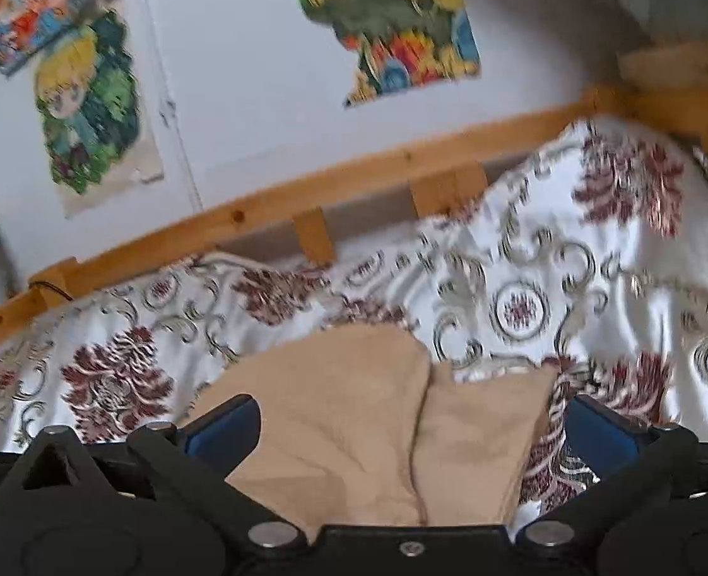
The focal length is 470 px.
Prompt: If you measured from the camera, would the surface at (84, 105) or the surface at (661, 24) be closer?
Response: The surface at (661, 24) is closest.

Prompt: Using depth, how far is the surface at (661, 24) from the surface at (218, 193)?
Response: My estimate is 736 mm.

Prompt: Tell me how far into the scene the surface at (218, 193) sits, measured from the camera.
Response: Close to 804 mm.

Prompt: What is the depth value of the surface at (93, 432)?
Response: Estimated at 492 mm.

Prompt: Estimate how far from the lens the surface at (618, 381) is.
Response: It's about 321 mm away.

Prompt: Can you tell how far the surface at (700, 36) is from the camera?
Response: 369 mm.

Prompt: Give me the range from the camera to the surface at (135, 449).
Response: I'd estimate 80 mm.

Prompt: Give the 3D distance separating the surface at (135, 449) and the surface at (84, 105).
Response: Looks like 916 mm.

